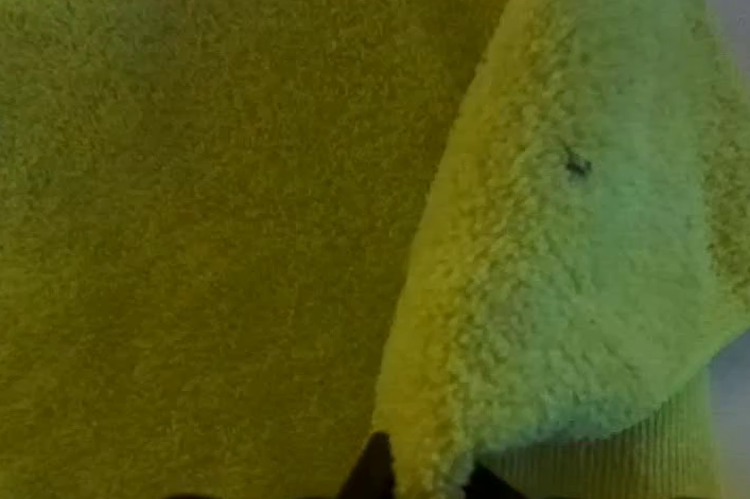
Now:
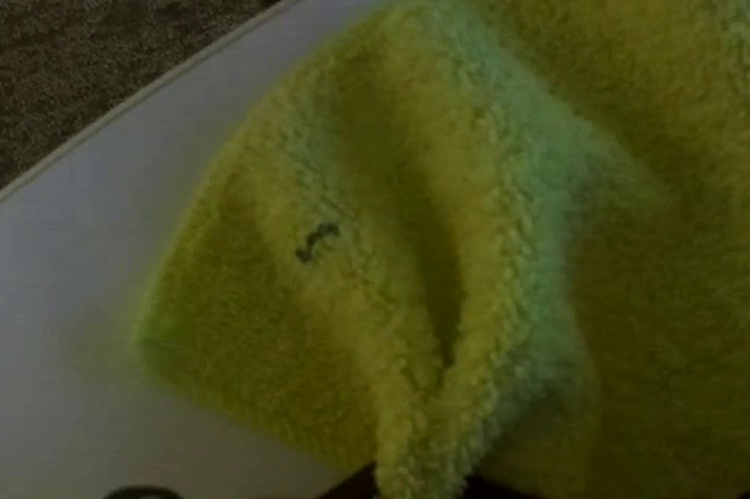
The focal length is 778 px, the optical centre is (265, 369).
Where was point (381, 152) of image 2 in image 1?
out of view
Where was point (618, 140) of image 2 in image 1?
out of view
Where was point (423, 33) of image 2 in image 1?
out of view
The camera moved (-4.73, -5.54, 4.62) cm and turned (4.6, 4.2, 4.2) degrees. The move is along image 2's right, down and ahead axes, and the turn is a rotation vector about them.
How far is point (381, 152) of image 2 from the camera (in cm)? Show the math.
Same point in image 1: out of view, so can't triangulate
Depth by eye ~ 15.5 cm
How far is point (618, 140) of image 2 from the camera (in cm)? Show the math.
Same point in image 1: out of view, so can't triangulate
Depth by eye ~ 15.8 cm
